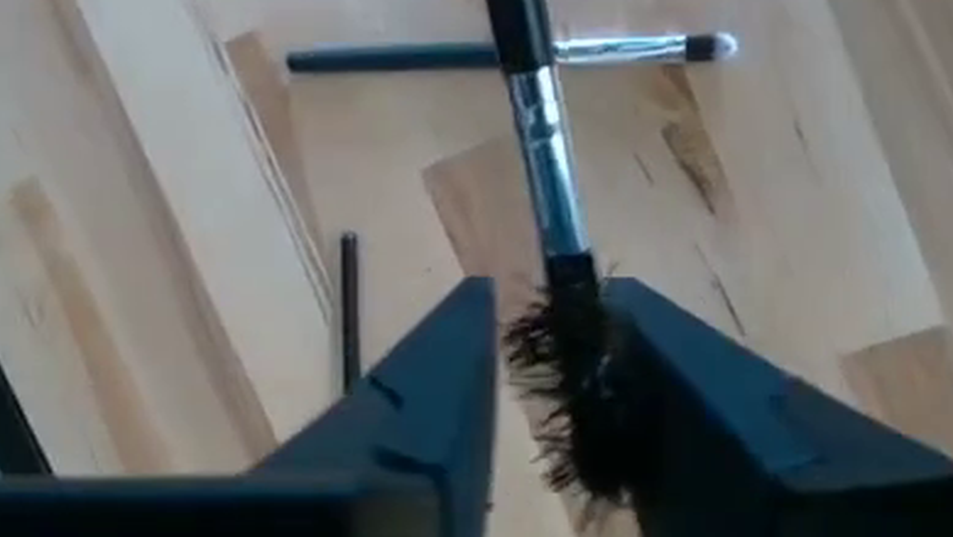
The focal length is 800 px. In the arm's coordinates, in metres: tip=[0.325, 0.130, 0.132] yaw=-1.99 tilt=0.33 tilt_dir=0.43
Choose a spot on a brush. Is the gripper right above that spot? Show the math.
Brush: pixel (572, 364)
Where the gripper would land: (562, 305)
Offset right in the picture: about 0.004 m
Offset up in the picture: about -0.001 m
Picture right, in the arm's axes = (cos(yaw), sin(yaw)) = (cos(-1.99), sin(-1.99)) = (-0.407, -0.913)
Picture up, in the arm's axes = (-sin(yaw), cos(yaw)) = (0.913, -0.407)
Move = offset right * picture right + offset up * picture up = 0.004 * (-0.407, -0.913) + (-0.001) * (0.913, -0.407) = (-0.003, -0.003) m
New position = tip + move = (0.325, 0.130) + (-0.003, -0.003) = (0.322, 0.127) m
Distance to move = sqrt((-0.003)^2 + (-0.003)^2) = 0.004 m
Lined up (within 0.02 m)? 0.004 < 0.02, so yes
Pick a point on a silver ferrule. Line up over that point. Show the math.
Silver ferrule: pixel (532, 87)
Where the gripper would land: (562, 305)
Offset right in the picture: about -0.001 m
Offset up in the picture: about 0.030 m
Picture right, in the arm's axes = (cos(yaw), sin(yaw)) = (cos(-1.99), sin(-1.99)) = (-0.407, -0.913)
Picture up, in the arm's axes = (-sin(yaw), cos(yaw)) = (0.913, -0.407)
Move = offset right * picture right + offset up * picture up = -0.001 * (-0.407, -0.913) + 0.030 * (0.913, -0.407) = (0.028, -0.011) m
New position = tip + move = (0.325, 0.130) + (0.028, -0.011) = (0.353, 0.119) m
Distance to move = sqrt(0.028^2 + (-0.011)^2) = 0.030 m
Lined up before the move (within 0.02 m)? 0.030 >= 0.02, so no
